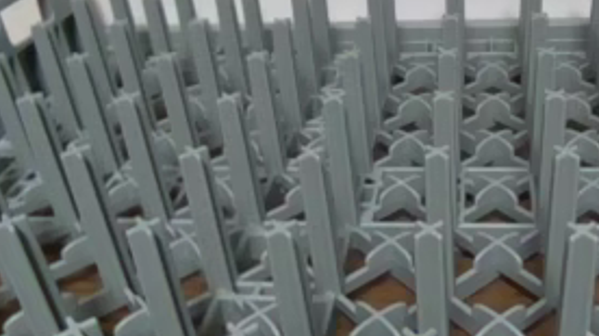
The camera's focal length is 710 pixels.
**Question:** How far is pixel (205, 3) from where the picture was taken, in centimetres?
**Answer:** 62.1 centimetres

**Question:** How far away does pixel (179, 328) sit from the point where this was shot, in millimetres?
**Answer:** 286 millimetres

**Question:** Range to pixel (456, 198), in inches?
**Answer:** 13.9 inches

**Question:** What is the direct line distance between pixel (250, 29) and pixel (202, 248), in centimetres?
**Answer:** 27.1 centimetres

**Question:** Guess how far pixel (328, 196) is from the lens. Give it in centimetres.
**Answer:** 31.4 centimetres

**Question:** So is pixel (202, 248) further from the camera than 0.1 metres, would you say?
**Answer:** Yes

